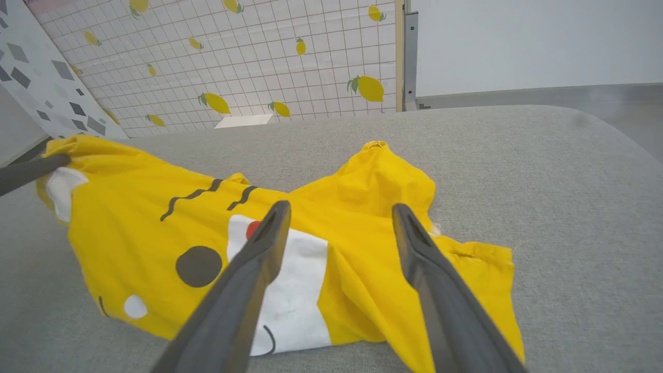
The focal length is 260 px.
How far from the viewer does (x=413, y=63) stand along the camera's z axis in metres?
0.916

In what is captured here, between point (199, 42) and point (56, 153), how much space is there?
2.440ft

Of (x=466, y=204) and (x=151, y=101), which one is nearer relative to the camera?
(x=466, y=204)

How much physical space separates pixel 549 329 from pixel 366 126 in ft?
0.957

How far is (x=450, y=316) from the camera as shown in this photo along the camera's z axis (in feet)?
0.208

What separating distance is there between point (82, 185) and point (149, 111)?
1036 millimetres

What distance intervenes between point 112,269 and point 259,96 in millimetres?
829

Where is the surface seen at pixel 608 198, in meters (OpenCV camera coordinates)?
(0.247, 0.012, 0.221)

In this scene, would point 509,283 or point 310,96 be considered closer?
point 509,283

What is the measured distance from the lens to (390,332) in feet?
0.488

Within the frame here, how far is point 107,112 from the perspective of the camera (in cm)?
107.8

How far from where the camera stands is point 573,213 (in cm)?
21.3

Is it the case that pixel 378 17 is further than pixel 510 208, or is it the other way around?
pixel 378 17

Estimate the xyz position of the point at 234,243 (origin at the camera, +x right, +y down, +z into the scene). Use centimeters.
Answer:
(-7.4, 4.4, 19.2)

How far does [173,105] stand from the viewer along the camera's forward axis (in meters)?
1.003

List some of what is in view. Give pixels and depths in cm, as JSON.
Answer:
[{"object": "garment", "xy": [170, 228], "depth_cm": 19.8}, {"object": "lemon-patterned grid panel", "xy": [259, 57], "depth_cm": 81.9}]

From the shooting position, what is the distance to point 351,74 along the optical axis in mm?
811

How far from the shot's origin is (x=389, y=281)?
0.164 m
